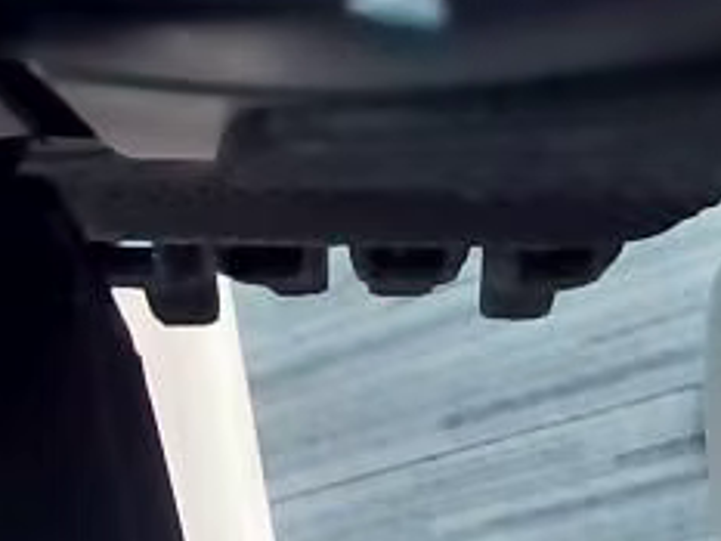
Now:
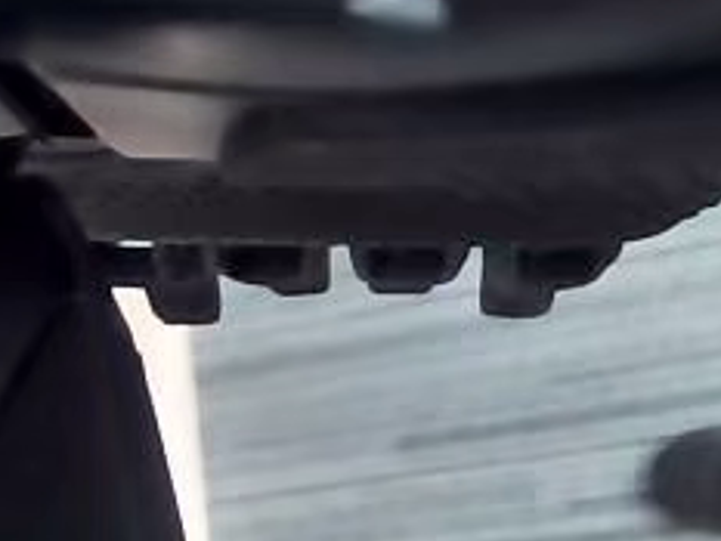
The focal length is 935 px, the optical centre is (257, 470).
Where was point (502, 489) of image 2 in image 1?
[548, 455]
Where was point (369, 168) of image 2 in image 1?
on the gripper
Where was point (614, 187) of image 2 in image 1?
on the gripper
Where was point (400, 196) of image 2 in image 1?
on the gripper
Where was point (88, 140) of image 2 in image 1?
on the gripper
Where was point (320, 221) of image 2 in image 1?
on the gripper
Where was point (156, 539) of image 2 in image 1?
on the gripper
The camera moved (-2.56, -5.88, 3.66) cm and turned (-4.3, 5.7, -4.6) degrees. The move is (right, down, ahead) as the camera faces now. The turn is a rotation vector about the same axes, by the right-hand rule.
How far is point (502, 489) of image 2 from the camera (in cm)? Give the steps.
Match in image 1: (548, 455)
Lens distortion: small
Without the rotation = (548, 455) rotated by (4.3, -5.7, 4.6) degrees = (453, 405)
Parallax in y = 405 - 489 = -84 px
Pixels from centre = 405 - 470 = -65 px
Depth = (focal length * move down - pixels from centre * move ahead) / parallax = (935 * (-5.88) - (-65) * 3.66) / (-84) = (-5497.8 - (-237.9)) / (-84) = -5259.9 / (-84) = 62.6 cm
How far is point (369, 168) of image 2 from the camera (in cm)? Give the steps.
Match in image 1: it moves with the camera, so can't triangulate
Estimated depth ≈ 6.4 cm
